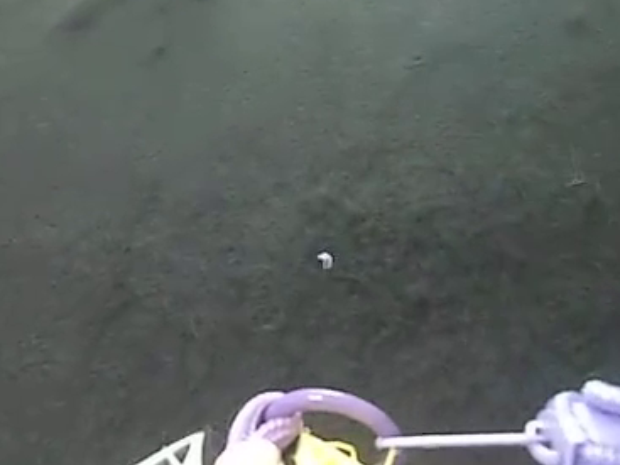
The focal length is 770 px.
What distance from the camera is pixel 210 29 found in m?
0.418

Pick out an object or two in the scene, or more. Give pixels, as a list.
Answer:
- purple ring (306, 406)

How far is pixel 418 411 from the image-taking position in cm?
25.2

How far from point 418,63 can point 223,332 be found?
164mm

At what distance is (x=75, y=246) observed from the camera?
0.328 metres

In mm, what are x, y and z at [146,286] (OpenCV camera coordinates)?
(-66, 22, 306)

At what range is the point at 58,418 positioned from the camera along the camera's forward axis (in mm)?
272

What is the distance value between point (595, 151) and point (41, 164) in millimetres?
248

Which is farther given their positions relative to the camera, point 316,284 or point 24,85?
point 24,85

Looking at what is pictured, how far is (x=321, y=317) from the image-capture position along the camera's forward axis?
0.927 ft

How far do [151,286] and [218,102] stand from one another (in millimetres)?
112

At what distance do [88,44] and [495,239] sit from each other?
0.260 m

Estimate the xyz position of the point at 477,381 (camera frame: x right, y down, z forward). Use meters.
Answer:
(0.055, 0.049, 0.255)

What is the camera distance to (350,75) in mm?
371

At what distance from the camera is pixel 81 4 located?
0.460 metres

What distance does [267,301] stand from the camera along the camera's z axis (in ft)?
0.953
